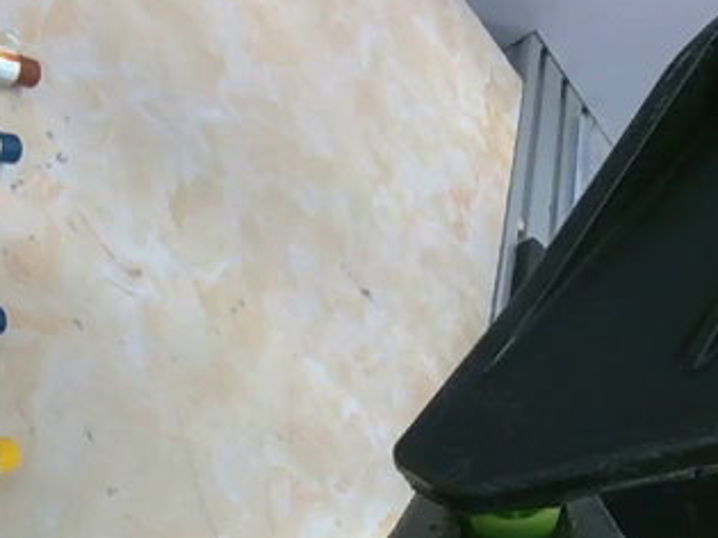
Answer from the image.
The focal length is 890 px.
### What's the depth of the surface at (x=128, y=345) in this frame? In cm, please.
29.0 cm.

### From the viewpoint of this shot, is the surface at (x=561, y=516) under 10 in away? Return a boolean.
True

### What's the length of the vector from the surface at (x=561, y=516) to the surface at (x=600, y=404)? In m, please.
0.021 m.

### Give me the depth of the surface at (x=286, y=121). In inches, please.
15.7 in.

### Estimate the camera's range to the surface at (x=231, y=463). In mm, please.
302 mm.

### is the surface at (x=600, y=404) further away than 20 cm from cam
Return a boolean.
False

